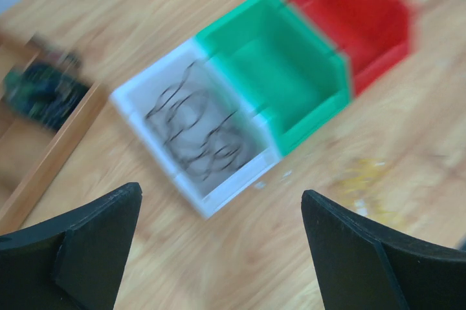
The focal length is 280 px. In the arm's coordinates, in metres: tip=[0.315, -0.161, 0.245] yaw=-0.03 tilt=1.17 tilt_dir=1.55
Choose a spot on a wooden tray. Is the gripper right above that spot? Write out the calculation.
Wooden tray: pixel (2, 166)
Spot straight below the gripper: (228, 222)
Offset right in the image ≈ -0.297 m
Offset up in the image ≈ 0.065 m
Image right, in the arm's axes = (cos(yaw), sin(yaw)) = (cos(-0.03), sin(-0.03)) = (1.000, -0.030)
Image up, in the arm's axes = (-sin(yaw), cos(yaw)) = (0.030, 1.000)
Move = offset right × image right + offset up × image up = -0.297 × (1.000, -0.030) + 0.065 × (0.030, 1.000) = (-0.295, 0.074) m
New position = tip + move = (0.315, -0.161) + (-0.295, 0.074) = (0.020, -0.087) m
Length of the move = √((-0.295)² + 0.074²) = 0.304 m
Lined up (within 0.02 m)? 0.304 ≥ 0.02, so no
